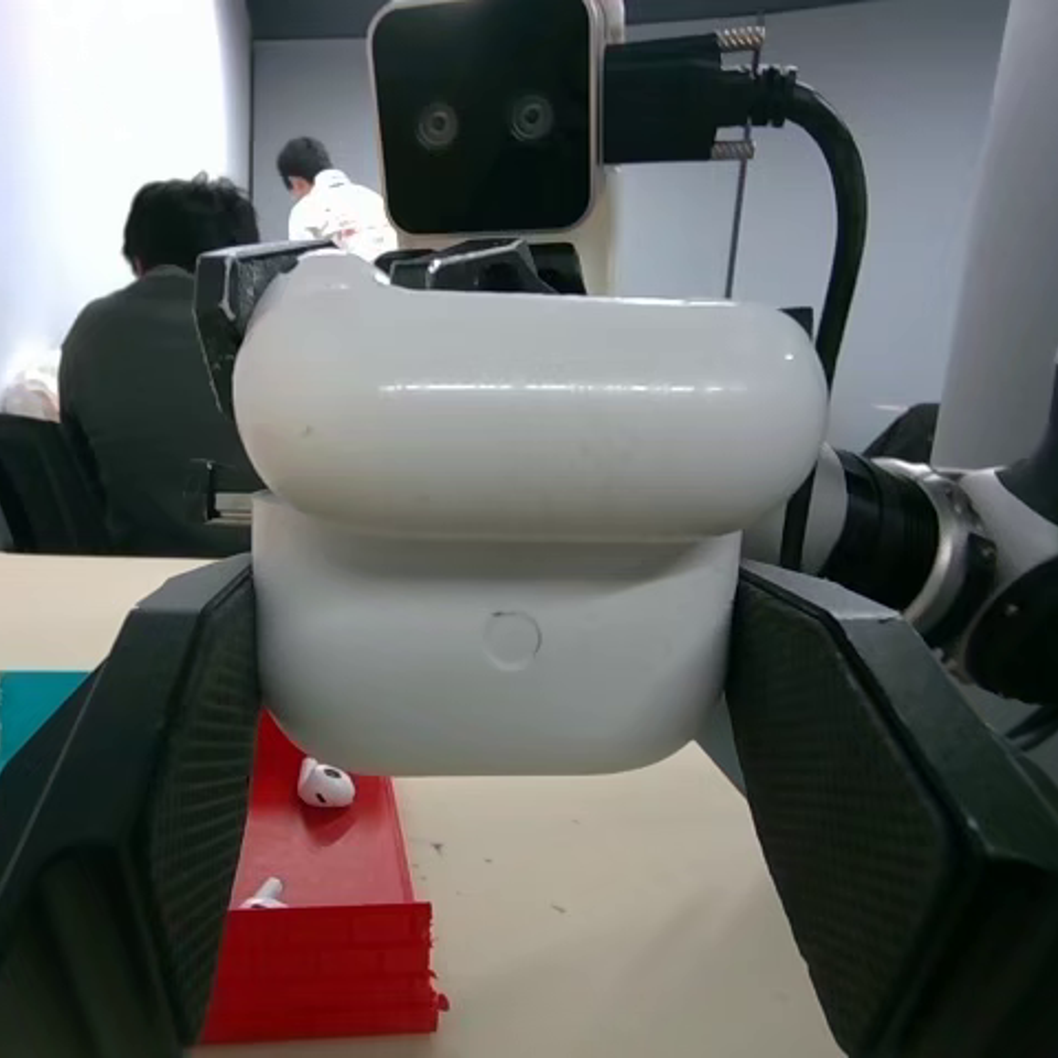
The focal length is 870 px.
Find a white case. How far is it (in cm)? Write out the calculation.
Pixel: (530, 549)
Opposite edges: (481, 774), (543, 296)
Size in the image = √((543 − 481)² + (774 − 296)²) = 482 px
Physical size ≈ 4.9 cm
Distance from the camera = focal length × physical size / size in the image = 870 × 4.9 / 482 = 8.8 cm
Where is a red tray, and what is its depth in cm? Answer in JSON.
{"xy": [329, 884], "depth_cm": 27.8}
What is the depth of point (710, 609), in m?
0.087
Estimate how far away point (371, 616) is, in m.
0.086
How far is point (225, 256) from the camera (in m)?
0.104
